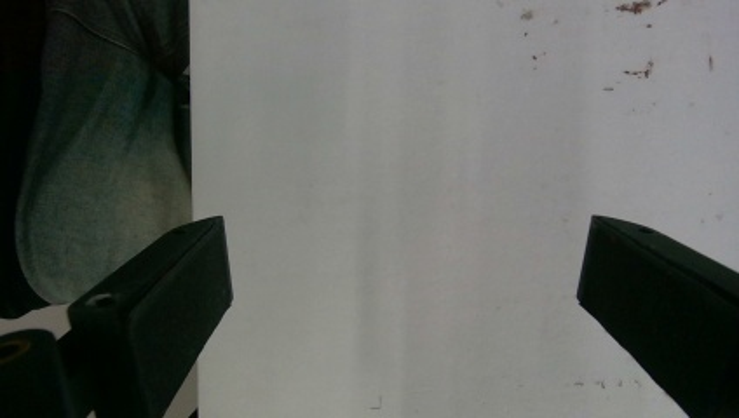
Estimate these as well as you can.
point (197,33) distance from point (248,255) (m)	0.127
real distance point (344,368) to point (164,352) (m)	0.154
point (344,368) depth from viewpoint (m)	0.206
point (164,352)-point (40,128) closer to camera	point (164,352)
point (197,33) observed depth (m)	0.211
range to point (248,255) (m)	0.210
Euclidean distance point (682,72) to point (40,128) (m)	0.440
measured depth of point (232,234) (m)	0.211
